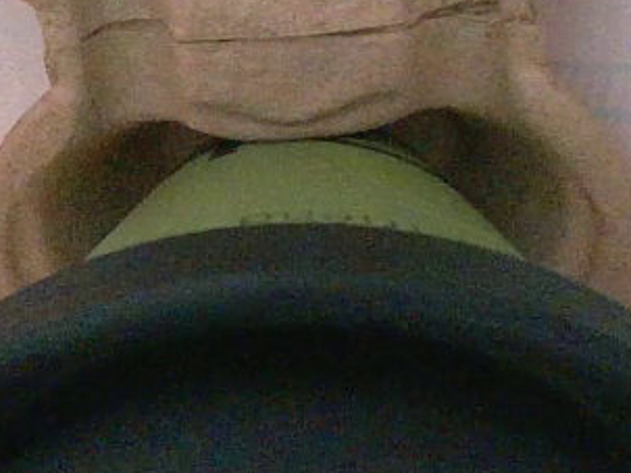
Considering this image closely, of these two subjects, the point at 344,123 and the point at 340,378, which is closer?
the point at 340,378

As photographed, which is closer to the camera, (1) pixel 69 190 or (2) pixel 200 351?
(2) pixel 200 351

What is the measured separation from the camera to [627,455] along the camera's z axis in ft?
0.21

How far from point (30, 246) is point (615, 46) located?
109 millimetres

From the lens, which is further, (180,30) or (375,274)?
(180,30)

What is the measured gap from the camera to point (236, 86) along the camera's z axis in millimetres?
108

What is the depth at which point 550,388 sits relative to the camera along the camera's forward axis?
2.44 inches

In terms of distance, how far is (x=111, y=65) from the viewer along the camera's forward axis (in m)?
0.11

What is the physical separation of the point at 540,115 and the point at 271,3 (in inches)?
1.56

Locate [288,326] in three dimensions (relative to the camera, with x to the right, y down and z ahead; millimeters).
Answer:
(-2, 6, 57)

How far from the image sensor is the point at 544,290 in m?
0.06

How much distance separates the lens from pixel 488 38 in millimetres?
110

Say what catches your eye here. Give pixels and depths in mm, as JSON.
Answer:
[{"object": "takeout coffee", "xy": [313, 461], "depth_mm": 53}, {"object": "pulp carrier", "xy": [292, 1], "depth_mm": 104}]

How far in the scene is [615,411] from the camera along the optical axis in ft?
0.20

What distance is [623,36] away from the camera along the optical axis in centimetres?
15.0

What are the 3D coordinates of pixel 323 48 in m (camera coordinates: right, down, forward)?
(0.001, -0.025, 0.106)

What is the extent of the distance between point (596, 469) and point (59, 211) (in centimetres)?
8.8
